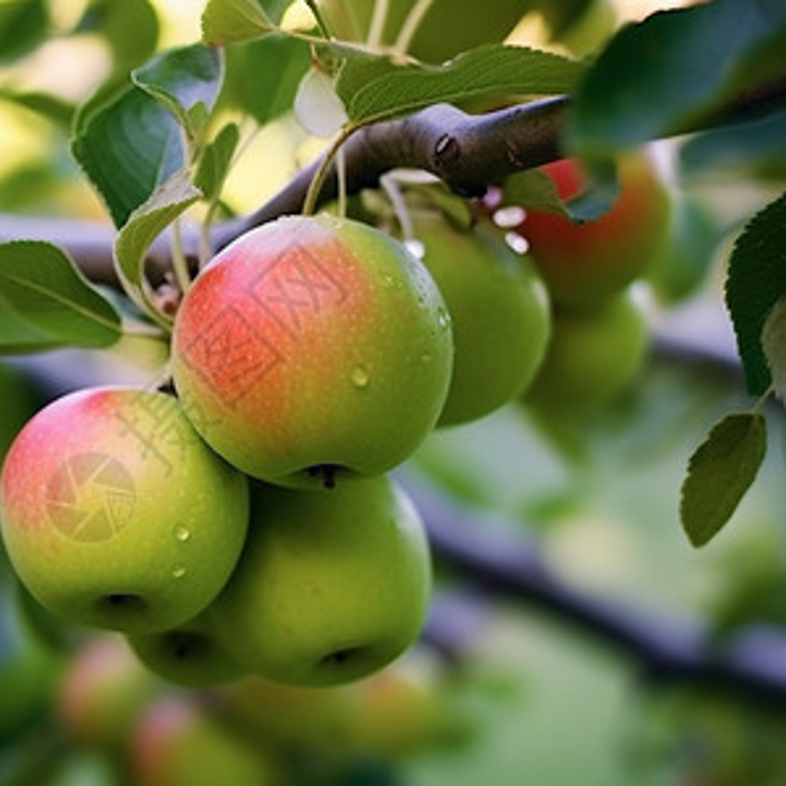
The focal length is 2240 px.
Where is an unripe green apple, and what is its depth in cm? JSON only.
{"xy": [313, 352], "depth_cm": 57.3}
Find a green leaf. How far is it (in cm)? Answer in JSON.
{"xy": [451, 79], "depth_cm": 56.3}
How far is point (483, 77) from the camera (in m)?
0.558
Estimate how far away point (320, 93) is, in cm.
60.6
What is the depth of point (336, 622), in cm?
62.1
